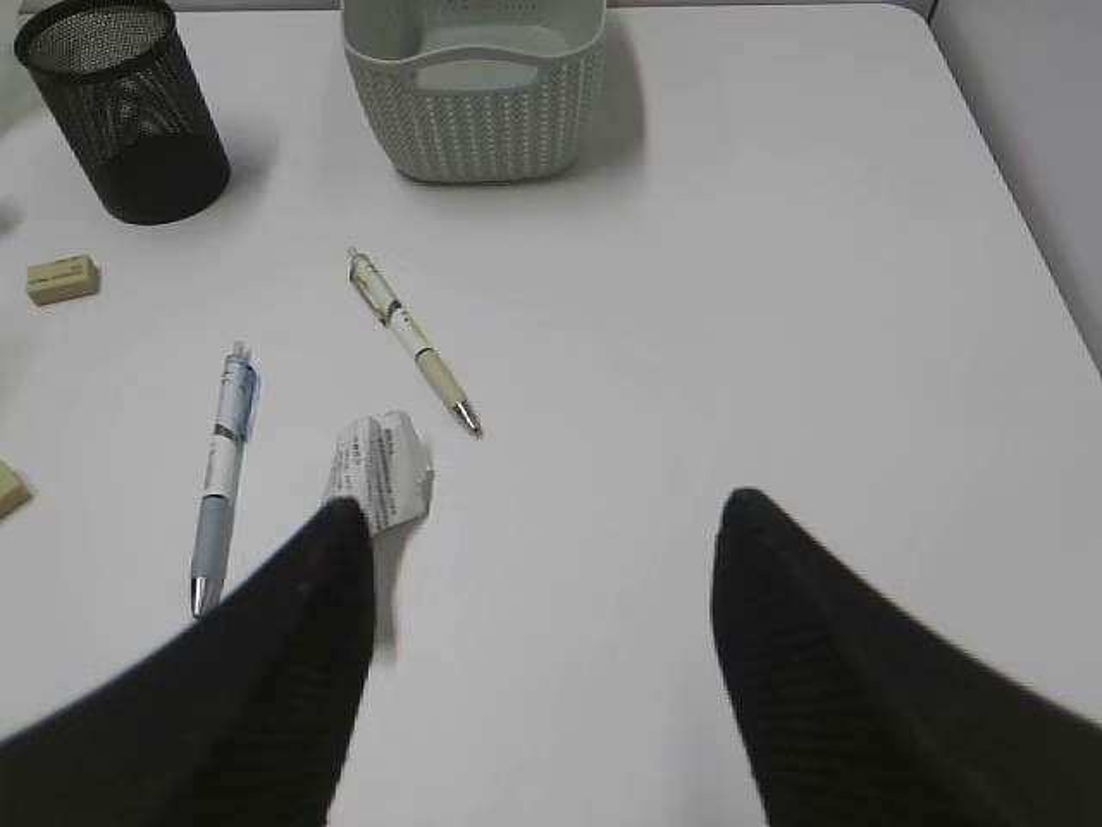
Q1. From the camera's point of view, is the paper at (381, 460) or the beige pen farther away?
A1. It would be the beige pen.

Q2. Quick check: how far is the basket at (476, 90) from the pen holder at (162, 180)? Roughly is fine.
A2. Best guess: 187 mm.

Q3. How wide is the paper at (381, 460) where the fingers would close on it? Roughly is fine.
A3. About 49 mm.

Q4. I'd like the distance from the camera to the basket at (476, 90). Roughly is fine.
A4. About 447 mm.

Q5. From the camera, how far is the pen holder at (162, 180)? Roughly is fine.
A5. The pen holder at (162, 180) sits about 480 mm away.

